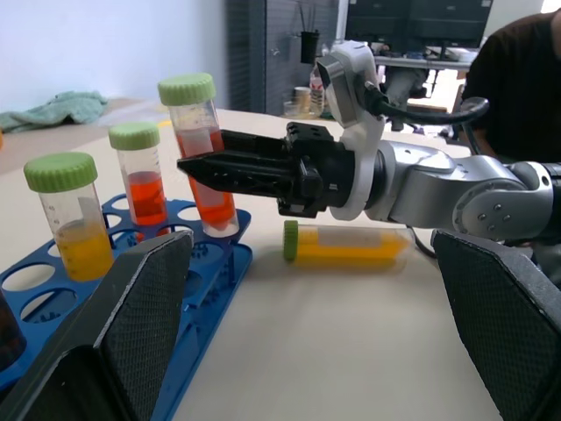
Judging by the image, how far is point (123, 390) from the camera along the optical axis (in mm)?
60

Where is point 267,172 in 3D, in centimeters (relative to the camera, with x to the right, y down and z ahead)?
(-0.9, -2.5, 22.0)

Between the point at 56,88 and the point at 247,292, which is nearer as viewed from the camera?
the point at 247,292

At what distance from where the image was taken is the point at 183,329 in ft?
0.592

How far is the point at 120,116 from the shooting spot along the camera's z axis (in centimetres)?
71.7

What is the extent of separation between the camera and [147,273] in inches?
2.81

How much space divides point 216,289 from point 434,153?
18.9cm

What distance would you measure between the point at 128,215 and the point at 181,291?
0.214 metres

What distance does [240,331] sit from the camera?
23.7cm

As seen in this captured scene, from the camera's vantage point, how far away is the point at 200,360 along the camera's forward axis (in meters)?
0.213

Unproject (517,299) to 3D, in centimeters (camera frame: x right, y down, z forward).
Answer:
(4.5, 1.7, 6.5)

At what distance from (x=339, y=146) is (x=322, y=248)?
0.322 ft

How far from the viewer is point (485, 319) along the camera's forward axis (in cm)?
7.5

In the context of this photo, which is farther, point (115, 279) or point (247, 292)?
point (247, 292)

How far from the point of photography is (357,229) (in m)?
0.304

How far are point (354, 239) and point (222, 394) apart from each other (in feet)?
0.531

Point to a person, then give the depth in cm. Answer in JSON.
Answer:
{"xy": [516, 71], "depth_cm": 92.0}

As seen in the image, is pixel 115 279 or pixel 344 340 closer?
pixel 115 279
